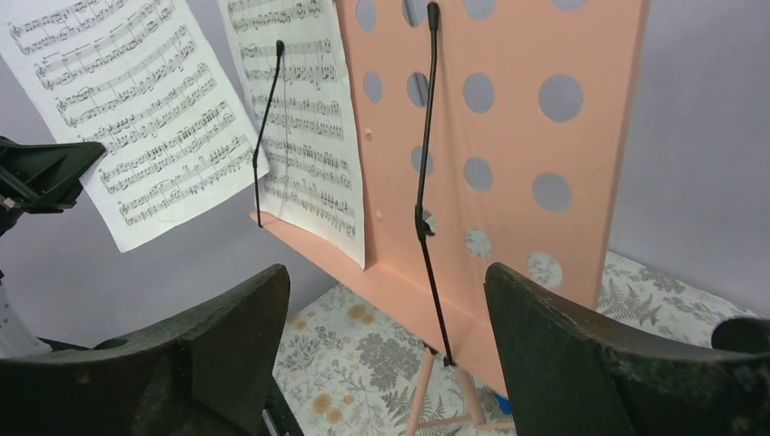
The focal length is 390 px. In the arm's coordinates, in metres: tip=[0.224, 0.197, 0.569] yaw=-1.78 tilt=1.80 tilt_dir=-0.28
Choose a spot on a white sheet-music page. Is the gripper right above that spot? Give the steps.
White sheet-music page: at (113, 63)
Going straight down, the gripper lands: below the picture
Error right in the picture ≈ -0.282 m
Error up in the picture ≈ 0.326 m
Picture right, in the arm's axes = (cos(yaw), sin(yaw)) = (cos(-1.78), sin(-1.78)) = (-0.208, -0.978)
Picture up, in the arm's axes = (-sin(yaw), cos(yaw)) = (0.978, -0.208)
Move = error right · picture right + error up · picture up = -0.282 · (-0.208, -0.978) + 0.326 · (0.978, -0.208) = (0.377, 0.208) m
Target = tip + move = (0.224, 0.197) + (0.377, 0.208) = (0.601, 0.405) m
Length of the move = √(0.377² + 0.208²) = 0.431 m
Lined up (within 0.02 m)? 0.431 ≥ 0.02, so no
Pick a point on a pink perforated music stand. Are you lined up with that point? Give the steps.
Pink perforated music stand: at (538, 44)
Going straight down, the gripper lands: below the picture
Error right in the picture ≈ 0.082 m
Error up in the picture ≈ 0.068 m
Picture right, in the arm's axes = (cos(yaw), sin(yaw)) = (cos(-1.78), sin(-1.78)) = (-0.208, -0.978)
Picture up, in the arm's axes = (-sin(yaw), cos(yaw)) = (0.978, -0.208)
Move = error right · picture right + error up · picture up = 0.082 · (-0.208, -0.978) + 0.068 · (0.978, -0.208) = (0.049, -0.094) m
Target = tip + move = (0.224, 0.197) + (0.049, -0.094) = (0.273, 0.103) m
Length of the move = √(0.049² + (-0.094)²) = 0.106 m
Lined up (within 0.02 m)? 0.106 ≥ 0.02, so no
